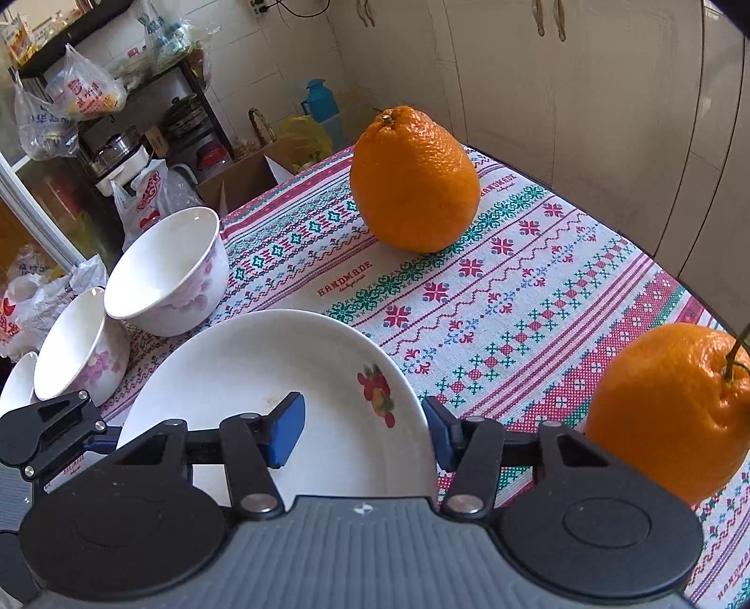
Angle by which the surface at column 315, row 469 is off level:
13 degrees
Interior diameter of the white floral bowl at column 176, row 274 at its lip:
103 mm
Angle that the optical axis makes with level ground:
51 degrees
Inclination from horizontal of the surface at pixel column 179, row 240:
49 degrees
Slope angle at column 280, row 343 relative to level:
41 degrees
